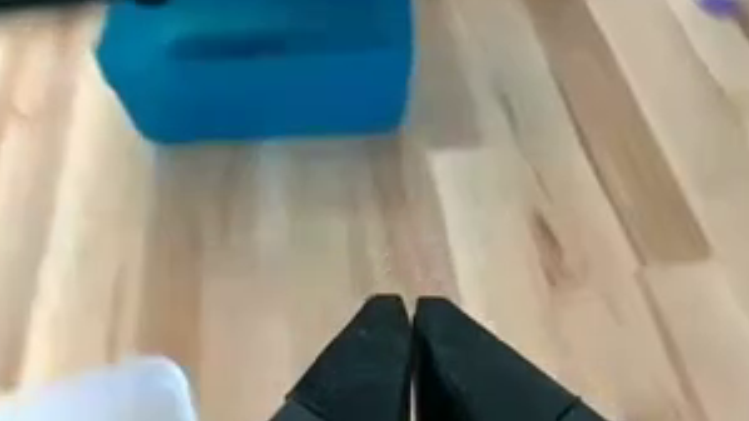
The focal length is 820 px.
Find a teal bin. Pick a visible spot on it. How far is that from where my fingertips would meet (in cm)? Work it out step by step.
Where the fingertips would meet: at (415, 339), depth ≈ 11.0 cm
Teal bin: at (289, 31), depth ≈ 56.1 cm
Ahead = object depth - fingertip depth = 56.1 - 11.0 = 45.1 cm
Right of the fingertips ≈ -4.6 cm
Down from the fingertips ≈ -13.3 cm
Distance = sqrt(ahead^2 + right^2 + down^2) = sqrt(45.1^2 + (-4.6)^2 + (-13.3)^2) = 47.2 cm
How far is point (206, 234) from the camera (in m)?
0.454
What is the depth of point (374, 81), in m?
0.462
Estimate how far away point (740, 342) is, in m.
0.381
